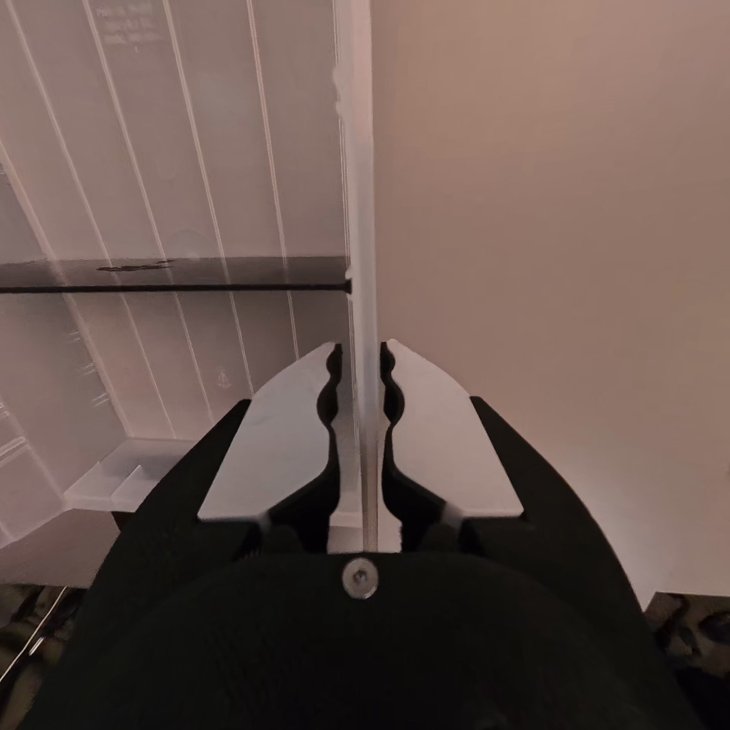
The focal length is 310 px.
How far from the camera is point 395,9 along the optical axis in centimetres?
12.1

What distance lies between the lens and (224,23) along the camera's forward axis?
0.418 ft

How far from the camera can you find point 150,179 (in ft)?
0.509

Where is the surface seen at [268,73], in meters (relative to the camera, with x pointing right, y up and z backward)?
(-0.042, 0.127, -0.133)

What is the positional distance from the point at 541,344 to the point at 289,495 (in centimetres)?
16.5

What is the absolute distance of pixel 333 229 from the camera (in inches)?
6.22

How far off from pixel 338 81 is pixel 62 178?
150mm

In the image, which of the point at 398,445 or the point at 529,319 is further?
the point at 529,319

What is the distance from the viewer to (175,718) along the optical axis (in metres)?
0.038

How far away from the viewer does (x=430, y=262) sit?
0.161m

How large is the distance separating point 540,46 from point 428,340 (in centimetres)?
13.0

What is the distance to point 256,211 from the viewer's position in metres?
0.158

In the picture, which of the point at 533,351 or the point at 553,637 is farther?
the point at 533,351

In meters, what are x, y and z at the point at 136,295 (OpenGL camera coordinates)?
(-0.136, 0.041, -0.182)

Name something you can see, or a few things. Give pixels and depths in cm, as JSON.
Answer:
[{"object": "dark panel", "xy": [157, 272], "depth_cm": 15.7}]

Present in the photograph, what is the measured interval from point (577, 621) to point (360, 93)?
122 mm

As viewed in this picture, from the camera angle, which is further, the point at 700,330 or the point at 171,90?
the point at 700,330

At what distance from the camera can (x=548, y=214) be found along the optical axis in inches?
5.78
